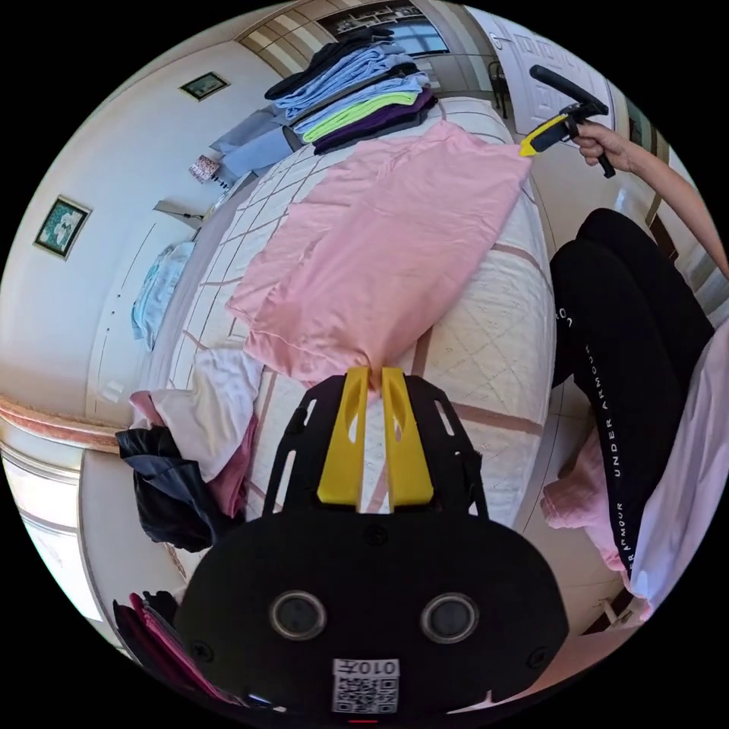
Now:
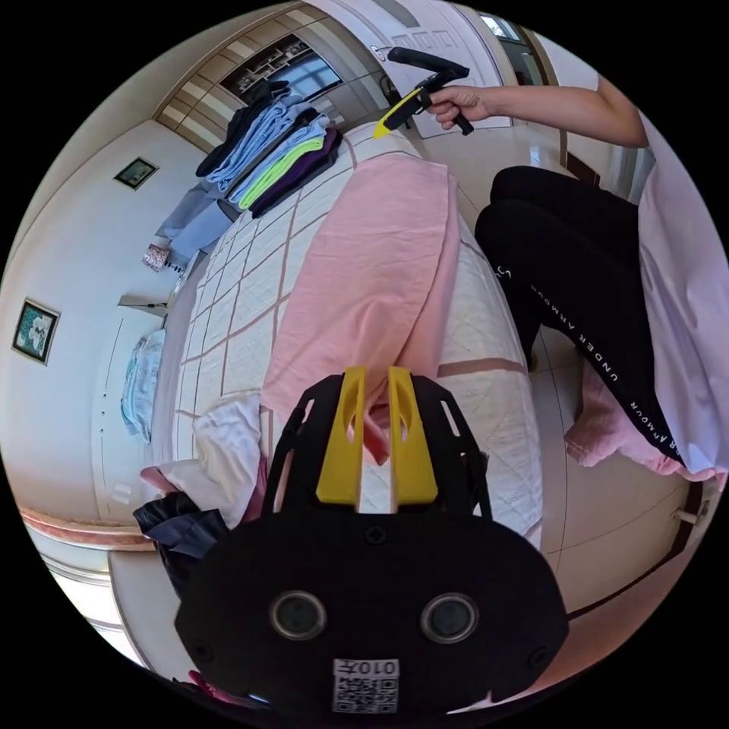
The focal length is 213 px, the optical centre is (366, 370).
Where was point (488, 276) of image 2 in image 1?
[550, 317]
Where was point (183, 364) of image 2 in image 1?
[201, 286]
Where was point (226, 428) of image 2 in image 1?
[225, 376]
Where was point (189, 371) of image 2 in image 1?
[205, 295]
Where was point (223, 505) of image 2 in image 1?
[204, 457]
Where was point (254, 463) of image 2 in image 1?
[244, 422]
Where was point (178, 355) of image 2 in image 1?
[200, 273]
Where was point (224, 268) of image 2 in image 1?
[269, 198]
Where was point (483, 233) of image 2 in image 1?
[558, 268]
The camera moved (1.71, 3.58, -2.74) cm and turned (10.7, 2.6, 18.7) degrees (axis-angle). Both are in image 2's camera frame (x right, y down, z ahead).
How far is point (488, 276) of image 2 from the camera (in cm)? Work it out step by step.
Match in image 1: (550, 317)
Lens distortion: too large to triangulate
Depth ~ 23.5 cm
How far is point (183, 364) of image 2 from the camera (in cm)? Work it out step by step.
Match in image 1: (201, 286)
Lens distortion: too large to triangulate
Depth ~ 58.5 cm
